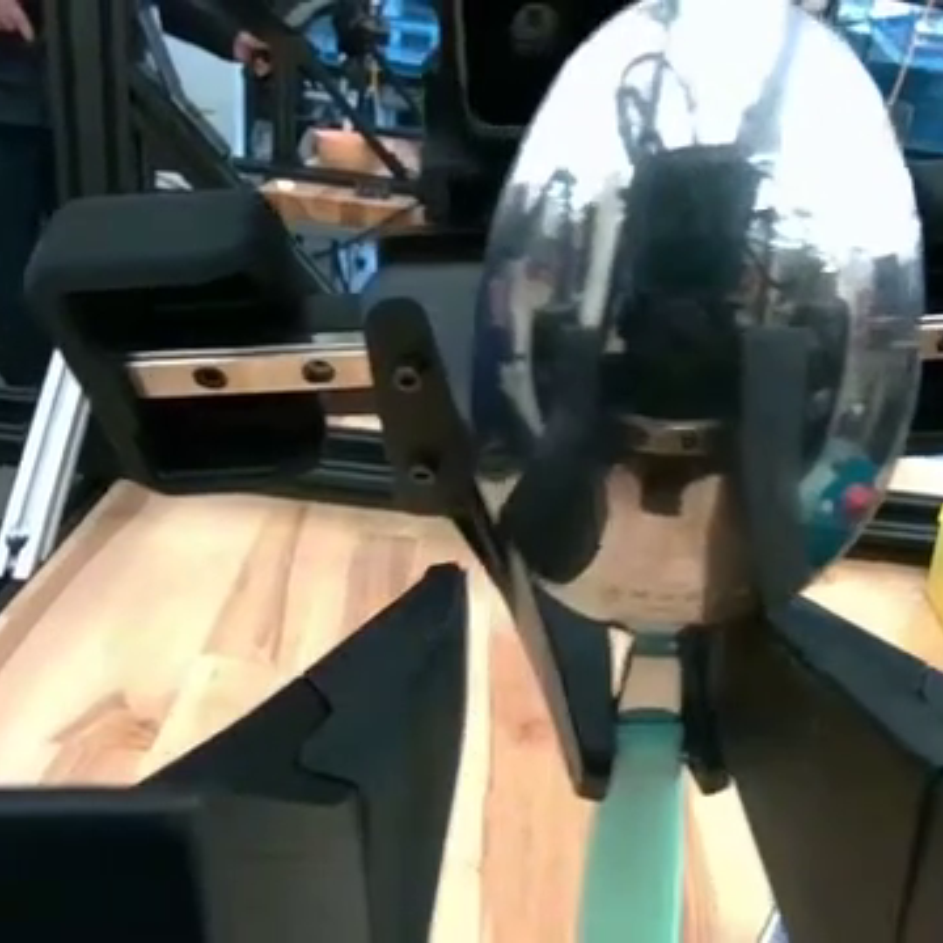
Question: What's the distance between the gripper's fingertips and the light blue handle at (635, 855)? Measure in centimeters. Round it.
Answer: about 3 centimeters

